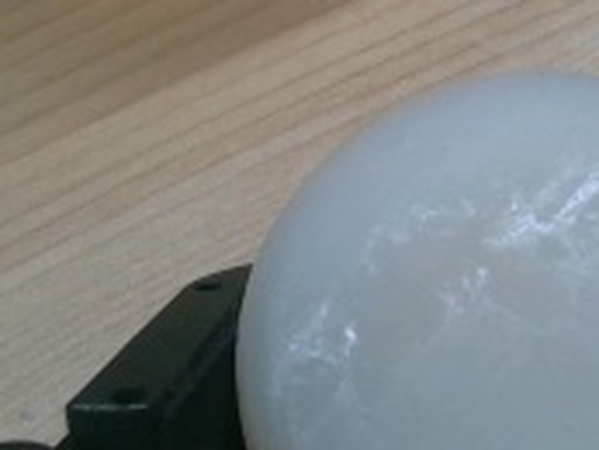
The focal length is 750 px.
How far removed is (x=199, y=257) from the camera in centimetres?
12.4

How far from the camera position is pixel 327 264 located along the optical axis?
72 mm

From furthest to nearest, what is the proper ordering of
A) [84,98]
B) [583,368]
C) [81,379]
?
[84,98] > [81,379] > [583,368]

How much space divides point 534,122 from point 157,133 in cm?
7.9

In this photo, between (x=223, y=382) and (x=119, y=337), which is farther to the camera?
(x=119, y=337)

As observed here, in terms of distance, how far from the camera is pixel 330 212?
0.247ft

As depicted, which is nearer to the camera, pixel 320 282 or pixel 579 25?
pixel 320 282

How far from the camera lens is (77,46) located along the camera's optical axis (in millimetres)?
150

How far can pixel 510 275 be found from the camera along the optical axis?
0.067m

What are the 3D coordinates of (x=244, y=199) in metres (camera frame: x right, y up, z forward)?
(-0.008, 0.004, 0.127)

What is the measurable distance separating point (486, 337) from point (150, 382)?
0.102 feet

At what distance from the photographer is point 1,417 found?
0.118 m

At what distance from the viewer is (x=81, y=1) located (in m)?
0.156

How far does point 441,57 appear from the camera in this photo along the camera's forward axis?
0.133 m

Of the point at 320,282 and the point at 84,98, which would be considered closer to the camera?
the point at 320,282

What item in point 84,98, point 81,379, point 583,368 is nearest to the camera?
point 583,368

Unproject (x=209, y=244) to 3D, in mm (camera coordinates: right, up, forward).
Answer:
(-13, -3, 125)

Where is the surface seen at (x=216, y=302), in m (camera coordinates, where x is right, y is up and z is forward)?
(-0.009, -0.009, 0.087)

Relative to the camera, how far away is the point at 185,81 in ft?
0.465

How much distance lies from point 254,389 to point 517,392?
2.5 centimetres

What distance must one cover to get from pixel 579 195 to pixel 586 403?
20 millimetres

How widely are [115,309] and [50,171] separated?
0.030 m
